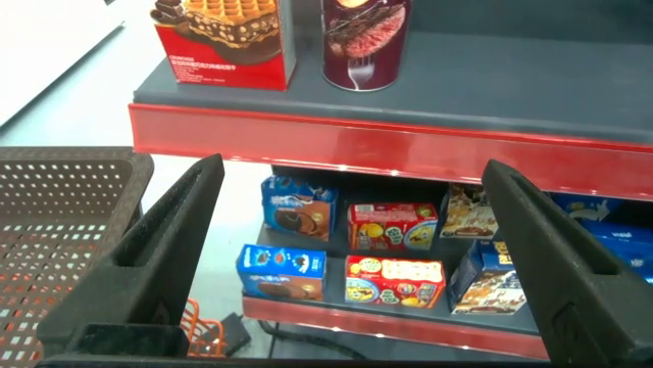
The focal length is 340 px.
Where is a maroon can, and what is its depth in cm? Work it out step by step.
Position in the image: (363, 24)
Edges: (324, 45), (403, 45)
Size in the image = 403 − 324 = 79 px
Real size ≈ 5.9 cm
Depth = focal length × real size / size in the image = 340 × 5.9 / 79 = 25.4 cm
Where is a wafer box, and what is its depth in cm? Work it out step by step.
Position in the image: (225, 37)
Edges: (163, 45), (293, 45)
Size in the image = 293 − 163 = 130 px
Real size ≈ 10.0 cm
Depth = focal length × real size / size in the image = 340 × 10.0 / 130 = 26.2 cm
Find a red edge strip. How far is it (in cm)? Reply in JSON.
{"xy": [459, 336], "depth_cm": 55.2}
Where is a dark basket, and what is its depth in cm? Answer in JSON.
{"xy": [71, 188], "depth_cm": 32.5}
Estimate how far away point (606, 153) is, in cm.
23.5
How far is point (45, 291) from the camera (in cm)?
29.8
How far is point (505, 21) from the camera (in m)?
0.345
